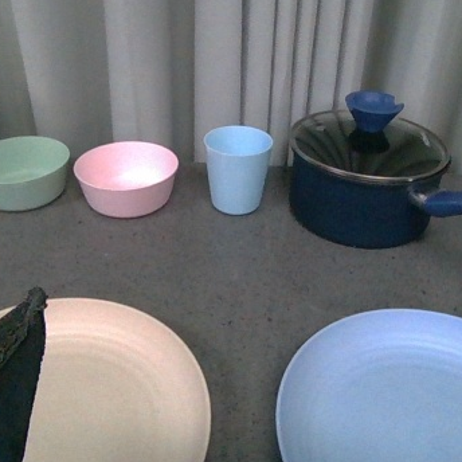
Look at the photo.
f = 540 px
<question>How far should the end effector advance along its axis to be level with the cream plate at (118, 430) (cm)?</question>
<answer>15.4</answer>
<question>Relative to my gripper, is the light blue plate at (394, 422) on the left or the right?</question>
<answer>right</answer>
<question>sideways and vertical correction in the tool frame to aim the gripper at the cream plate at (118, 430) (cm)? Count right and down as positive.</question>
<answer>(-7.4, 24.6)</answer>
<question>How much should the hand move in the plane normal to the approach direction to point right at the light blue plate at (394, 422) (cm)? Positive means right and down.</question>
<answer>(11.6, 25.5)</answer>
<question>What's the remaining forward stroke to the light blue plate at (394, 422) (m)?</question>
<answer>0.167</answer>
